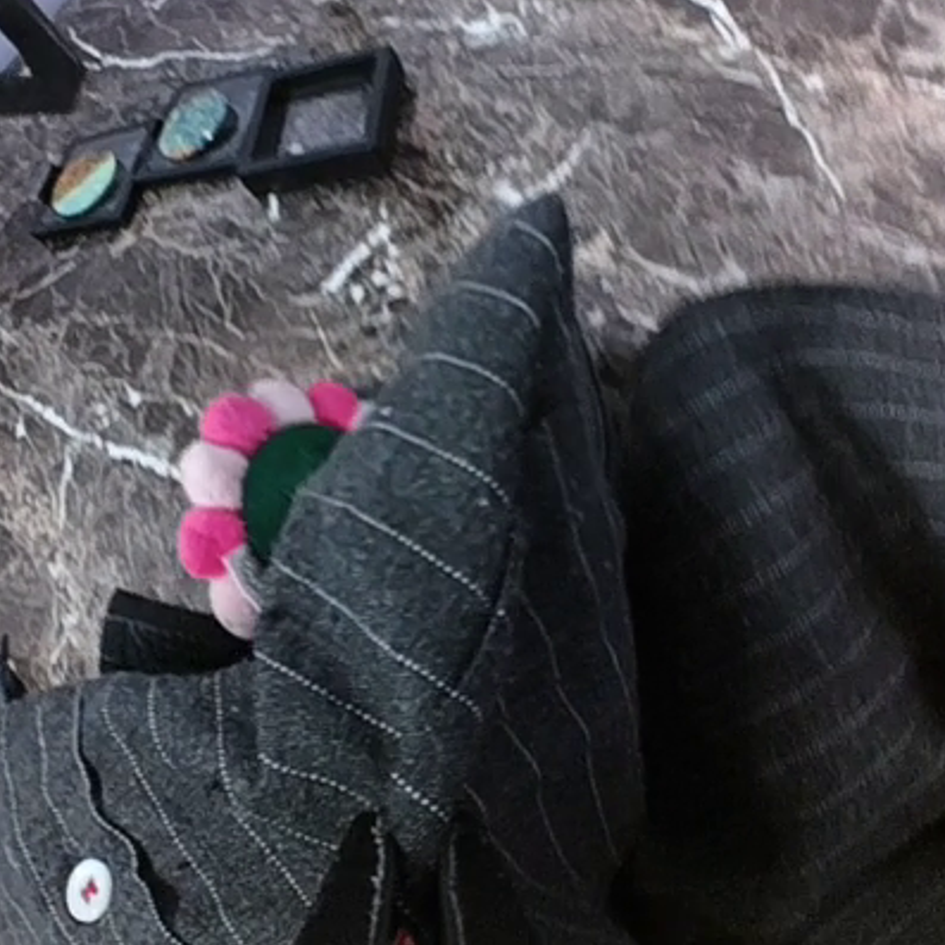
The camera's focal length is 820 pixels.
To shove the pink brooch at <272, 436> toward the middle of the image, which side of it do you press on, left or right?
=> Left
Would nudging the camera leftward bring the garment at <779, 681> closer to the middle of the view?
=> No
